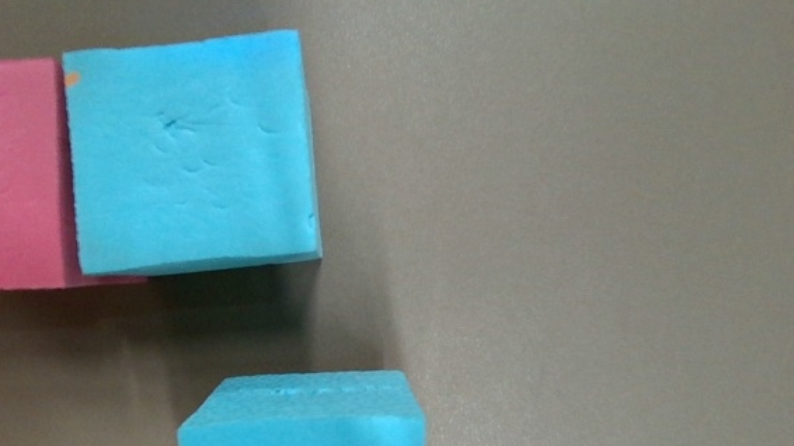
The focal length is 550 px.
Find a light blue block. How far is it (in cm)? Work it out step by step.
Position in the image: (194, 156)
Edge pixels: (73, 166), (311, 144)
Size in the image = sqrt((311 - 73)^2 + (166 - 144)^2) = 239 px
Physical size ≈ 6.1 cm
Distance = focal length * physical size / size in the image = 550 * 6.1 / 239 = 14.0 cm
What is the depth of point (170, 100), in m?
0.139
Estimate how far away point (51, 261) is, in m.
0.137
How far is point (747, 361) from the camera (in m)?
0.203
